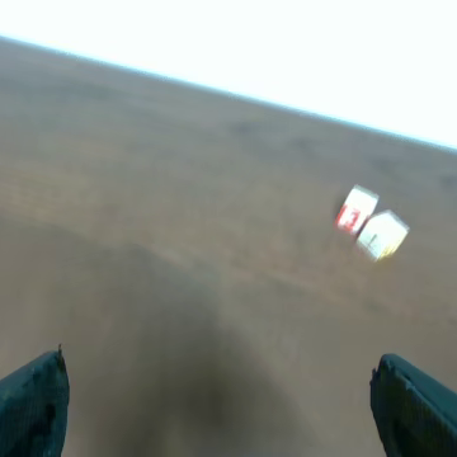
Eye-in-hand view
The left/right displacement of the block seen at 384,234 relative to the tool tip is 0.161 m right.
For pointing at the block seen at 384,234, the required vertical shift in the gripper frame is down.
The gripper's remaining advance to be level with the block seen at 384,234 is 0.293 m.
